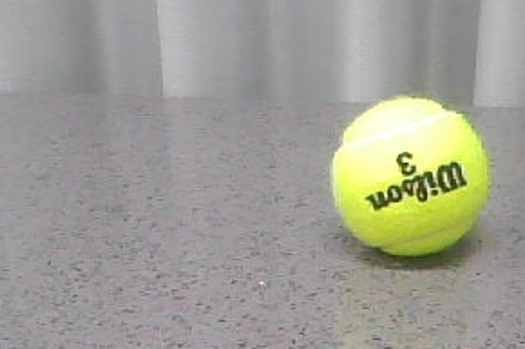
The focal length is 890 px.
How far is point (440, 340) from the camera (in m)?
0.32
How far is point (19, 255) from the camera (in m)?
0.39
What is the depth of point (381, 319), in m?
0.34
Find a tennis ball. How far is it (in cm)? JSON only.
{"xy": [410, 163], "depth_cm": 35.9}
